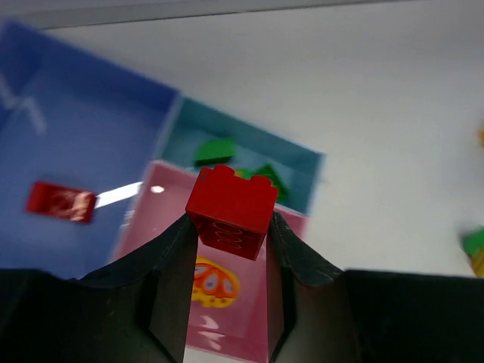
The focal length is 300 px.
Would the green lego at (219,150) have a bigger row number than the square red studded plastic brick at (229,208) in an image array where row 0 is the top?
No

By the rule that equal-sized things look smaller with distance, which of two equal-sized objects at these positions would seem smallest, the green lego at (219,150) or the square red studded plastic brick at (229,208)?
The green lego

